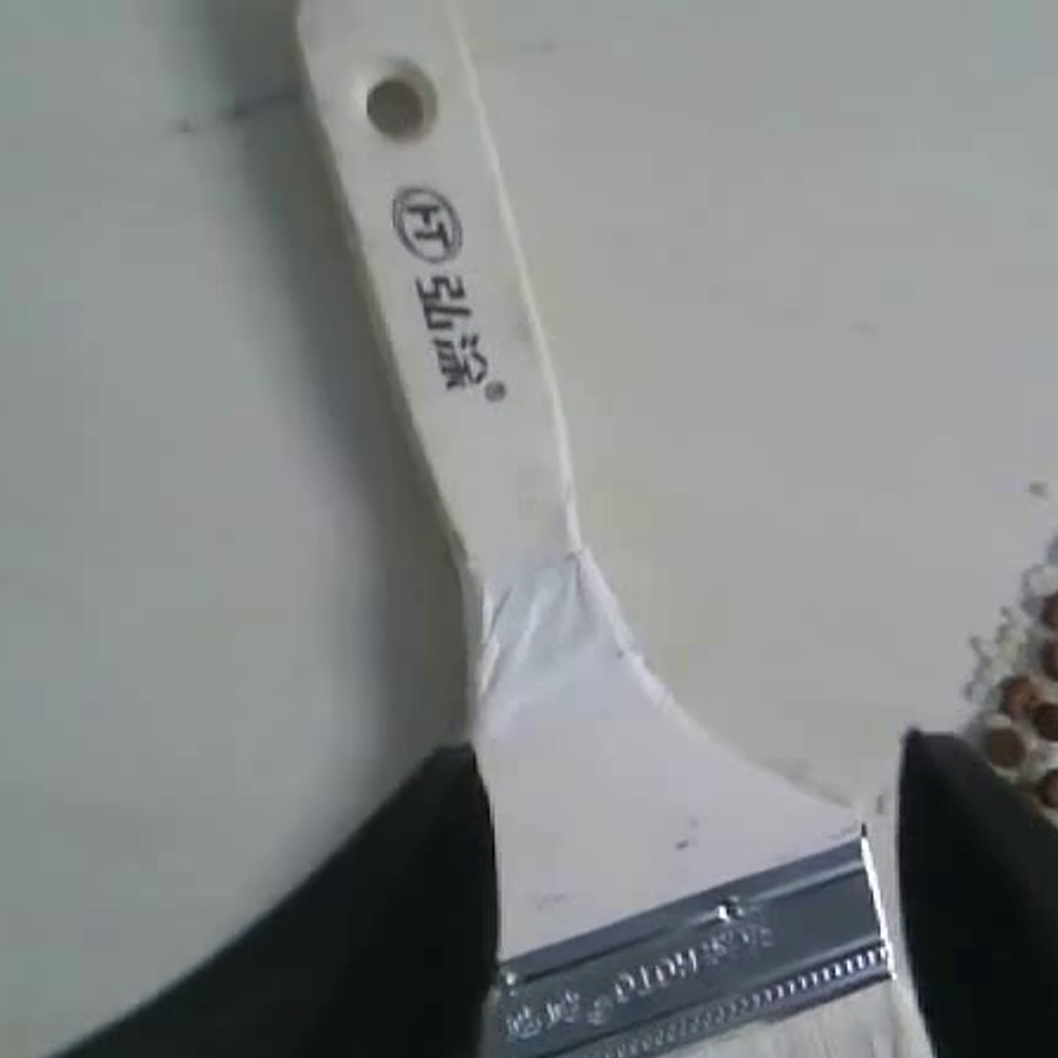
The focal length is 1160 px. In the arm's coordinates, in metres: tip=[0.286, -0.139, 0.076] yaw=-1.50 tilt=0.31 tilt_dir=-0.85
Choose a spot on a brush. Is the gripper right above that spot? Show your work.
Brush: at (692, 900)
Going straight down, the gripper lands at: (581, 634)
Offset right in the image ≈ 0.018 m
Offset up in the image ≈ -0.046 m
Image right, in the arm's axes = (cos(yaw), sin(yaw)) = (cos(-1.50), sin(-1.50)) = (0.071, -0.997)
Image up, in the arm's axes = (-sin(yaw), cos(yaw)) = (0.997, 0.071)
Move = offset right × image right + offset up × image up = 0.018 × (0.071, -0.997) + (-0.046) × (0.997, 0.071) = (-0.045, -0.021) m
Target = tip + move = (0.286, -0.139) + (-0.045, -0.021) = (0.241, -0.160) m
Distance to move = √((-0.045)² + (-0.021)²) = 0.050 m
Lined up (within 0.02 m)? 0.050 ≥ 0.02, so no
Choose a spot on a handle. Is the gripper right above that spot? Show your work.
Handle: at (391, 81)
Going straight down, the gripper lands at: (581, 634)
Offset right in the image ≈ -0.027 m
Offset up in the image ≈ 0.087 m
Image right, in the arm's axes = (cos(yaw), sin(yaw)) = (cos(-1.50), sin(-1.50)) = (0.071, -0.997)
Image up, in the arm's axes = (-sin(yaw), cos(yaw)) = (0.997, 0.071)
Move = offset right × image right + offset up × image up = -0.027 × (0.071, -0.997) + 0.087 × (0.997, 0.071) = (0.085, 0.033) m
Target = tip + move = (0.286, -0.139) + (0.085, 0.033) = (0.371, -0.106) m
Distance to move = √(0.085² + 0.033²) = 0.091 m
Lined up (within 0.02 m)? 0.091 ≥ 0.02, so no
